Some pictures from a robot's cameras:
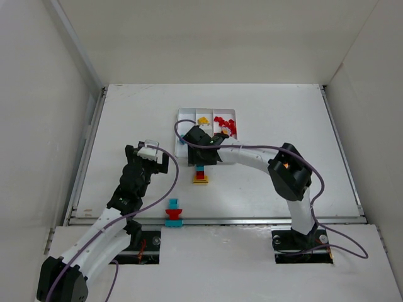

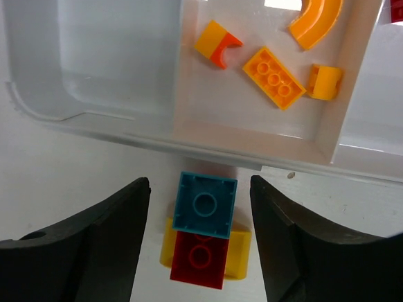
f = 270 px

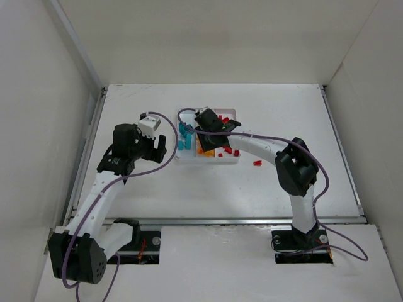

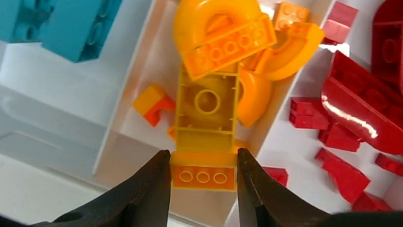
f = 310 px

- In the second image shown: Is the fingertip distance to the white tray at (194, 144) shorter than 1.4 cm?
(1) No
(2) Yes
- (1) No
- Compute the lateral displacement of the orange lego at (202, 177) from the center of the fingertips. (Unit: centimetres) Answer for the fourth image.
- 0.1 cm left.
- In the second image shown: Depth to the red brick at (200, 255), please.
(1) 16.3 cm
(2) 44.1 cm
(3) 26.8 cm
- (1) 16.3 cm
